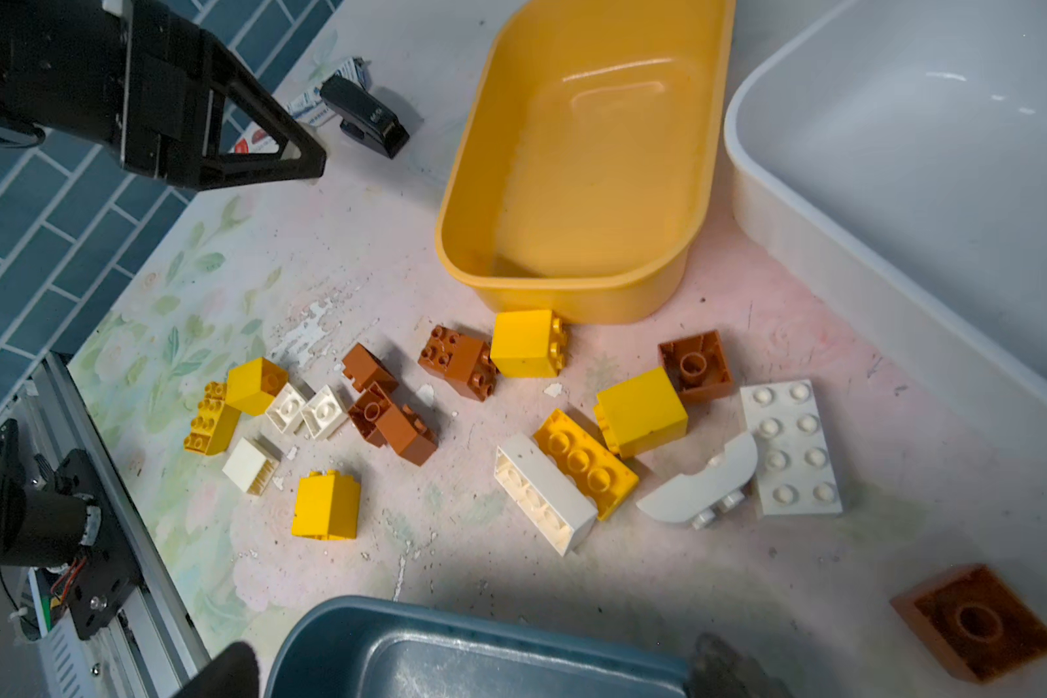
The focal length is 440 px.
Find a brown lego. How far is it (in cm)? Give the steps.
Location: (692, 358)
Opposite edges: (686, 338), (705, 401)
Size in pixels = √((705 - 686)² + (401 - 338)²) = 66 px
True size ≈ 3.7 cm
Depth = focal length · true size / size in pixels = 440 · 3.7 / 66 = 24.7 cm
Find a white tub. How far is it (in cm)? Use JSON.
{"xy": [906, 123], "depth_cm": 26.1}
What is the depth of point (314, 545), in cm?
33.2
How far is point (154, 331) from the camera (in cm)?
51.6
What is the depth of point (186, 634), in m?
0.354
